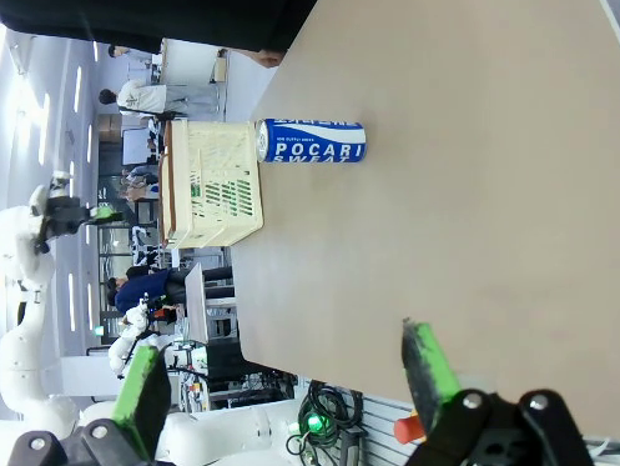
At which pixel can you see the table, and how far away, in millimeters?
(489,183), 375 millimeters

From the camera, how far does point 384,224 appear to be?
535mm

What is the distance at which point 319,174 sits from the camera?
0.70 m

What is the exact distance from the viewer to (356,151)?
0.55m

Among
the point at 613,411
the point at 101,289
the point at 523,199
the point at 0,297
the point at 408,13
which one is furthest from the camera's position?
the point at 101,289

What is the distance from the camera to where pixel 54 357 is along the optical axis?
196.90 inches

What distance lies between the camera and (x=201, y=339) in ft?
11.25

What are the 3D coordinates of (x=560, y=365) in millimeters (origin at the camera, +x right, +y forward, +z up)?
(194, 303, -103)

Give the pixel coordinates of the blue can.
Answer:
[312, 143]

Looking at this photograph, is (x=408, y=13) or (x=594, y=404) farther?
(x=408, y=13)

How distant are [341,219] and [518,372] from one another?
13.86 inches

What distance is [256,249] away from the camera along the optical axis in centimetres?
105.6

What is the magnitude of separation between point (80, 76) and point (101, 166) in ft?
4.22

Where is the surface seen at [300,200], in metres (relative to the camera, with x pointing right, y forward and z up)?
(-0.017, 0.787, 0.056)

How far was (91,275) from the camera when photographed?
5.38 m

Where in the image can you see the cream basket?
(212, 190)

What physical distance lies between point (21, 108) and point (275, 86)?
491.8cm

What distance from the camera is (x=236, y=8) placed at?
0.78 metres

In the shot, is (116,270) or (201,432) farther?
(116,270)

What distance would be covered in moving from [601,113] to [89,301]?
601.1 cm
